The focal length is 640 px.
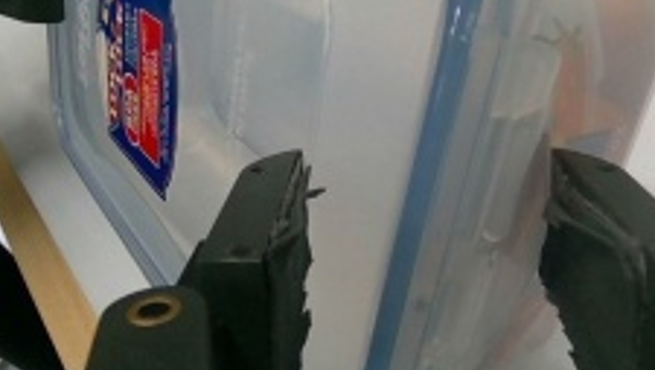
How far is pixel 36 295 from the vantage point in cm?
28.3

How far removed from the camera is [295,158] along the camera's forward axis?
97 millimetres

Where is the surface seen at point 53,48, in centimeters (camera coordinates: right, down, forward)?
(-10.7, -5.4, 25.5)

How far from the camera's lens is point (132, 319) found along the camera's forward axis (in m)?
0.07

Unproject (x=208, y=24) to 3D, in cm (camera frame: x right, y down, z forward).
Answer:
(-3.0, -4.1, 16.5)

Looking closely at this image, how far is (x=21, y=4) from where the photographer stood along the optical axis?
0.678 ft

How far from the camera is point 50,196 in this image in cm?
31.0

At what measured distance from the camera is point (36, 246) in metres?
0.30

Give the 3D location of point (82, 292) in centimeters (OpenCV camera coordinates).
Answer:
(-9.9, 4.4, 26.8)

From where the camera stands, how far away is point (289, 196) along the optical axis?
0.09 meters

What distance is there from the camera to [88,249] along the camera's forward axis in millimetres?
278

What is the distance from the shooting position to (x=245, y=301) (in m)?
0.07
